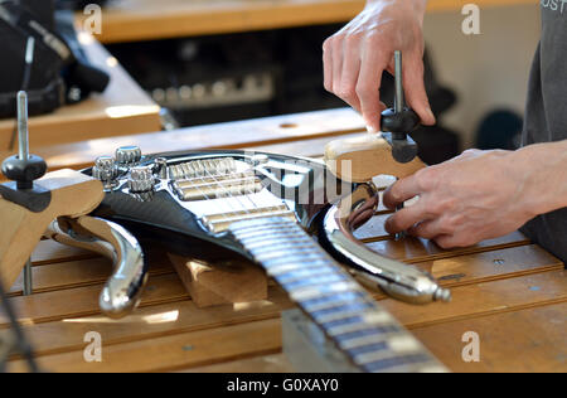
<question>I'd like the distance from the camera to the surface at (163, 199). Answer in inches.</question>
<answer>Approx. 49.8 in</answer>
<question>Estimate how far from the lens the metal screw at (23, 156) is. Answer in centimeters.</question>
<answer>Approx. 120.8 cm</answer>
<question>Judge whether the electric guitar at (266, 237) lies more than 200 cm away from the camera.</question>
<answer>No</answer>
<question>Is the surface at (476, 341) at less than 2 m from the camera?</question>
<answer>Yes</answer>
